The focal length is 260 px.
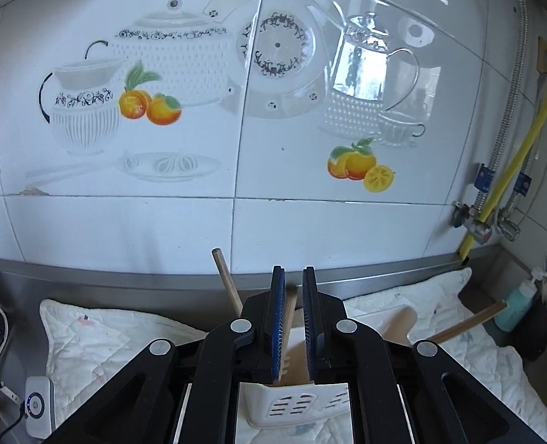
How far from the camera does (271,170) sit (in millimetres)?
273

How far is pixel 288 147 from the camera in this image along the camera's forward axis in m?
0.26

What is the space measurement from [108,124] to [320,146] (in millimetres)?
223

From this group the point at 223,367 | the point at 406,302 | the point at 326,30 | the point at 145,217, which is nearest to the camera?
the point at 223,367

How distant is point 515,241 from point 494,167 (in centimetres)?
32.4

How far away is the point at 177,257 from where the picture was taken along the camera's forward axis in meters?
0.30

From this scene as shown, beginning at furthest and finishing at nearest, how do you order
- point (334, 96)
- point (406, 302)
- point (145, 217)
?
point (406, 302), point (145, 217), point (334, 96)

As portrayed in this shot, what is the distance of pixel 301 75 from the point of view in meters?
0.23

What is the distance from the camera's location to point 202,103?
222mm

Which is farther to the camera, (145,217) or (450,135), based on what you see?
(450,135)

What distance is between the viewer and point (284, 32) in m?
0.20

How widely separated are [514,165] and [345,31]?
374mm

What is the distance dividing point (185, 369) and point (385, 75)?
30.8 centimetres

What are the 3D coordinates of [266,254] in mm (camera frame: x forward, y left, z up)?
(331, 9, -41)

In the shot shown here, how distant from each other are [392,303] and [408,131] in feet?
0.92

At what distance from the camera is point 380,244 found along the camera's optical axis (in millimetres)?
370

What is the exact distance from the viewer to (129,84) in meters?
0.19

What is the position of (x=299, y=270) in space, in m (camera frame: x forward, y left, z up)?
(0.358, -0.036, -0.068)

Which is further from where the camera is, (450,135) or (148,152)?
(450,135)

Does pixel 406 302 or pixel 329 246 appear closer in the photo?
pixel 329 246

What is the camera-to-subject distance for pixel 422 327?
0.40 m

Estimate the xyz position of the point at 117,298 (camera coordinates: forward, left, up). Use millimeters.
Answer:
(286, 204, -101)

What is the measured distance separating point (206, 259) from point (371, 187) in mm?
224
